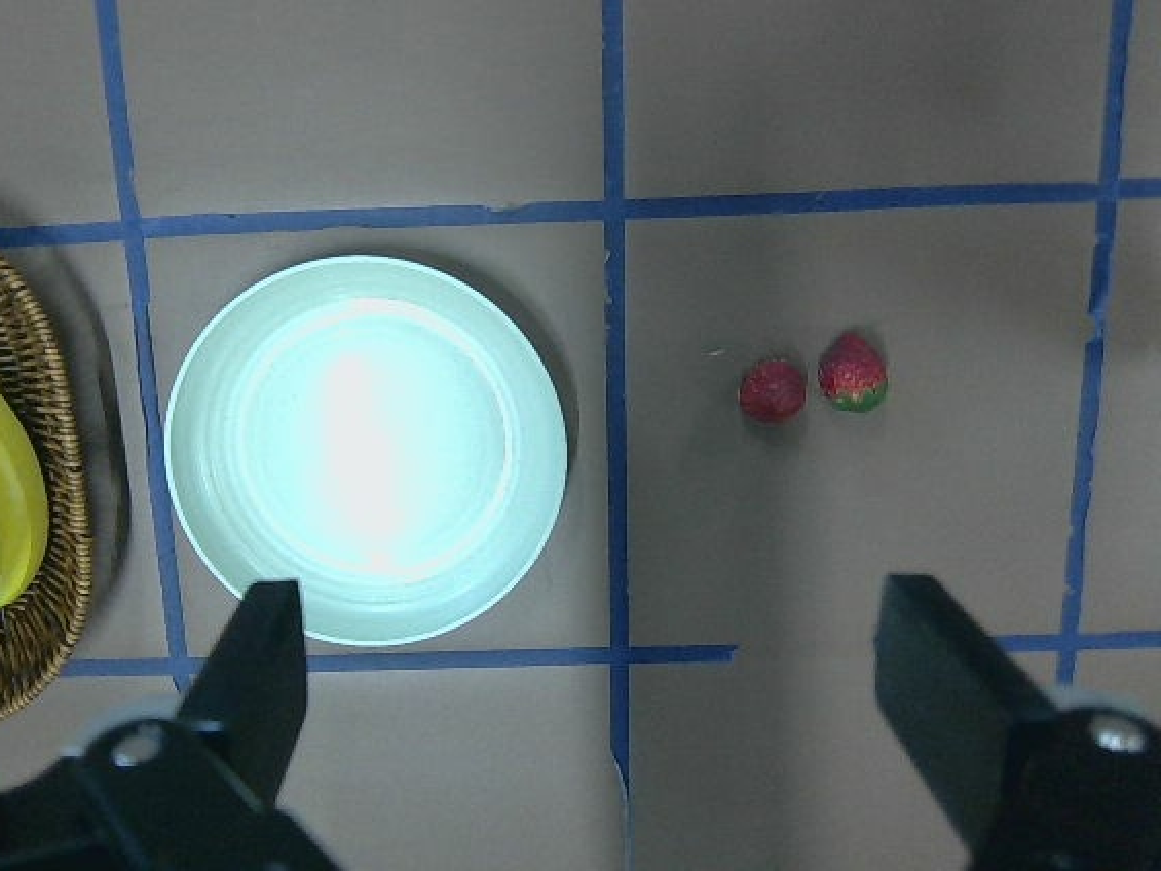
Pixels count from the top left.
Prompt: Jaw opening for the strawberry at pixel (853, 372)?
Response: 3.5 centimetres

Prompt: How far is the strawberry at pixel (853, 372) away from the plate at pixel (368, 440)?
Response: 23.9 centimetres

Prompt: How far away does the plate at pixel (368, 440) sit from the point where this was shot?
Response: 48.6 centimetres

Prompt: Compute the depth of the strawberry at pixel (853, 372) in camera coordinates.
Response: 45.5 centimetres

